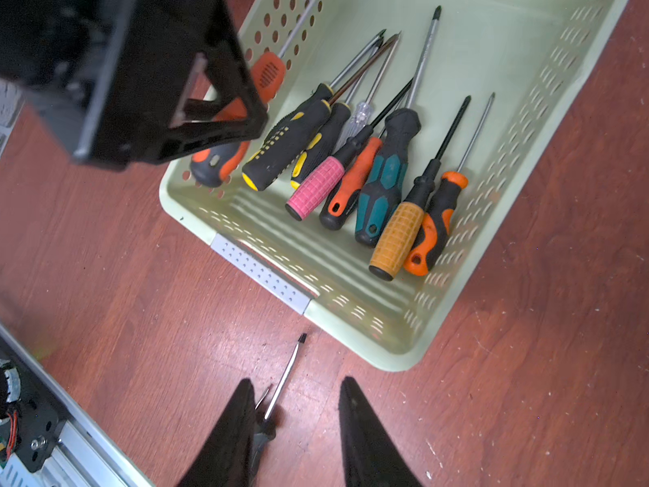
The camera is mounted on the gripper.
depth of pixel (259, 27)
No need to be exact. 9 inches
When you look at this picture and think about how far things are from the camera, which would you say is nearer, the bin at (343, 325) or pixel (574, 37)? The bin at (343, 325)
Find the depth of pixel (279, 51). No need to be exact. 10 inches
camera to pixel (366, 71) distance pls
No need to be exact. 10 inches
